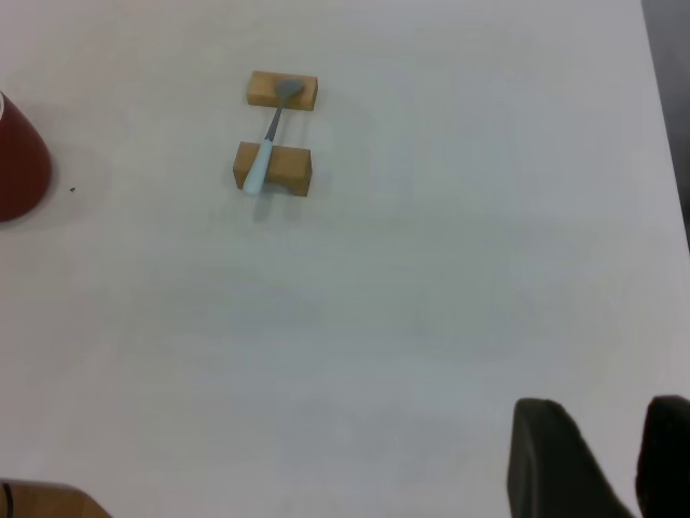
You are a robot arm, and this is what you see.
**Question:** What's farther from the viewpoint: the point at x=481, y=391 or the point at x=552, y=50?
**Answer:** point at x=552, y=50

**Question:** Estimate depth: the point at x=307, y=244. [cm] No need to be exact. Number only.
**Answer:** 55

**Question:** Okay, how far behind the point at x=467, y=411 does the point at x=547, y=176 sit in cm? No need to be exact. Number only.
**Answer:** 10

